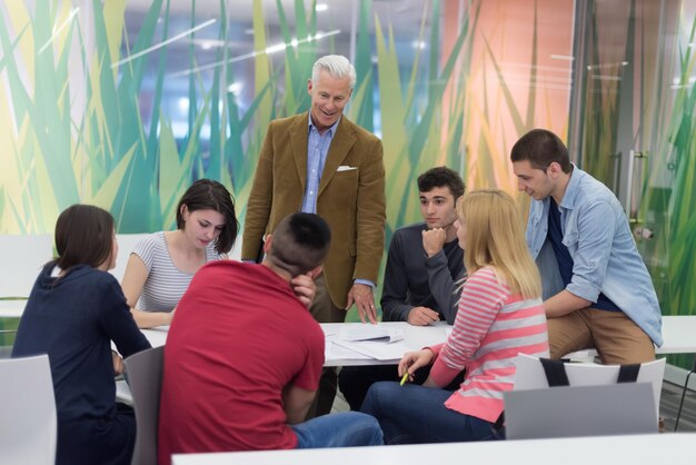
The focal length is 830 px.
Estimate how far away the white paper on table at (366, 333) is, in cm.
322.3
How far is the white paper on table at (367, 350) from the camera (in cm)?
305.5
